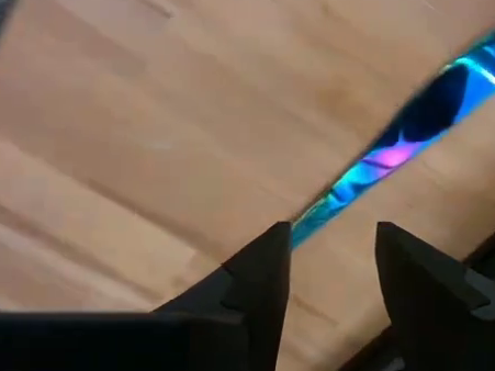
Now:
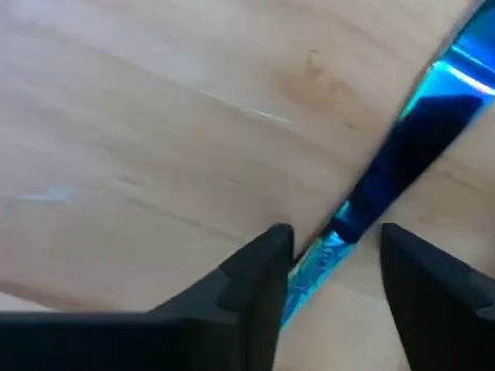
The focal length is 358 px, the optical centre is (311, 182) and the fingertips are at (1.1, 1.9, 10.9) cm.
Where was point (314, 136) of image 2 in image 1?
[328, 127]
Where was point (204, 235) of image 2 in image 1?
[245, 182]
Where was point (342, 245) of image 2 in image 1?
[337, 207]
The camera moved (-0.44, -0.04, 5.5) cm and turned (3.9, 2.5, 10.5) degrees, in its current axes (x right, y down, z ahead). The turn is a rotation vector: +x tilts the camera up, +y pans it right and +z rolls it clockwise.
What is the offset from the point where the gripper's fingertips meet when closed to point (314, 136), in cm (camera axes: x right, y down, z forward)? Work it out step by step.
Same point in image 1: (328, 127)
Lens distortion: small
Corrected for the turn = (328, 127) rotated by (-3.9, -2.5, -10.5) degrees = (304, 151)
Shift in y = 151 − 136 = 15 px
Pixels from centre = 151 − 182 = -31 px
Depth = (focal length × move down − pixels from centre × move ahead) / shift = (358 × (-0.04) − (-31) × 5.5) / 15 = (-14.32 − (-170.5)) / 15 = 156.18 / 15 = 10.4 cm
Right of the camera = (x − centre x) × depth / focal length = (314 − 311) × 10.4 / 358 = 0.1 cm
Down from the camera = (y − centre y) × depth / focal length = (136 − 182) × 10.4 / 358 = -1.3 cm
Offset = (right, down, depth) − fingertips = (0.1, -1.3, 10.4) − (1.1, 1.9, 10.9) = (-1.0, -3.2, -0.5) cm
Between the fingers? no
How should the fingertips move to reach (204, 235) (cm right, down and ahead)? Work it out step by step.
Same point in image 1: (245, 182)
Lens distortion: small
Corrected for the turn = (245, 182) rotated by (-3.9, -2.5, -10.5) degrees = (232, 220)
Shift in x = 232 − 204 = 28 px
Pixels from centre = 232 − 311 = -79 px
Depth = (focal length × move right − pixels from centre × move ahead) / shift = (358 × (-0.44) − (-79) × 5.5) / 28 = (-157.52 − (-434.5)) / 28 = 276.98 / 28 = 9.9 cm
Right of the camera = (x − centre x) × depth / focal length = (204 − 311) × 9.9 / 358 = -3.0 cm
Down from the camera = (y − centre y) × depth / focal length = (235 − 182) × 9.9 / 358 = 1.5 cm
Offset = (right, down, depth) − fingertips = (-3.0, 1.5, 9.9) − (1.1, 1.9, 10.9) = (-4.1, -0.4, -1.0) cm
Between the fingers? maybe
